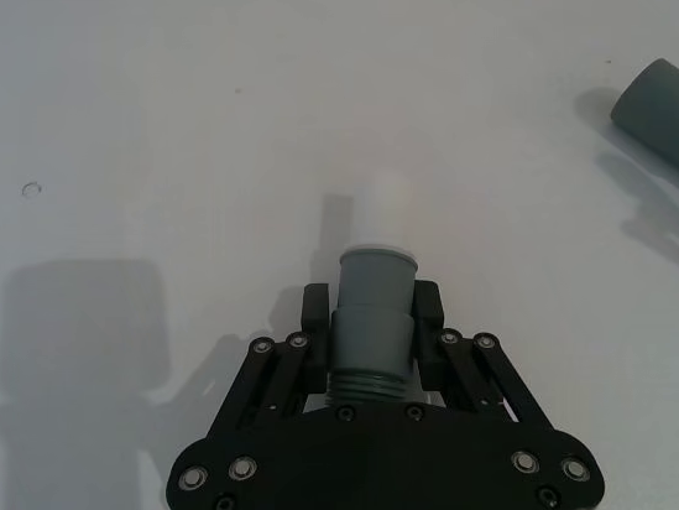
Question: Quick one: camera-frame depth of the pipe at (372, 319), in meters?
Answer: 0.156 m

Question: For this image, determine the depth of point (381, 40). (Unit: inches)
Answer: 9.2 in

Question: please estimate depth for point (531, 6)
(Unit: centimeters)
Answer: 24.5 cm

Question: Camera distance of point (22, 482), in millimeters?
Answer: 156 mm

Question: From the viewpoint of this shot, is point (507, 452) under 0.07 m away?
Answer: nope

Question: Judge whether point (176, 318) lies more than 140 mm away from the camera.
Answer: yep

